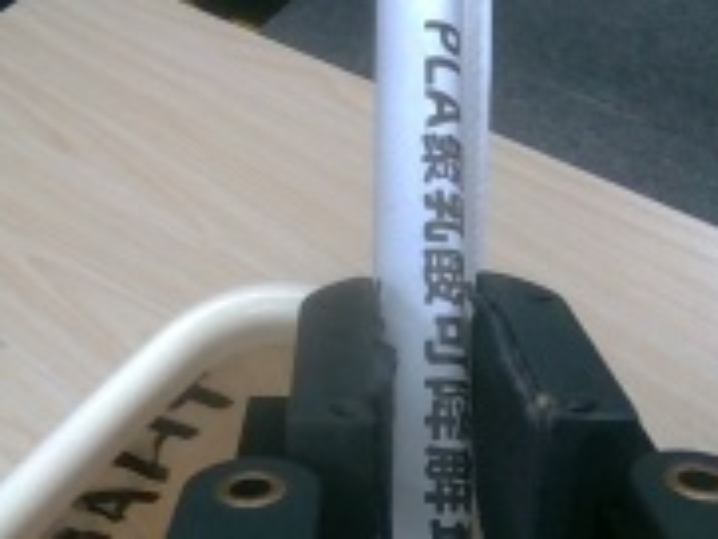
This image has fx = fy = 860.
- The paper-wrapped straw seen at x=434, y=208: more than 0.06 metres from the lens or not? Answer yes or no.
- yes
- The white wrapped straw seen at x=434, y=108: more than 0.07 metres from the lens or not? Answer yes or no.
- yes
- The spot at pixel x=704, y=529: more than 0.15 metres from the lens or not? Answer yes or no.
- no
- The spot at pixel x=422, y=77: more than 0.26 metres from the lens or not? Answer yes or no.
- no
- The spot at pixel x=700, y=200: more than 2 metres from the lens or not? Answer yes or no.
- no
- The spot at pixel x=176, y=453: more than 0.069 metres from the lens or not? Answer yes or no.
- yes
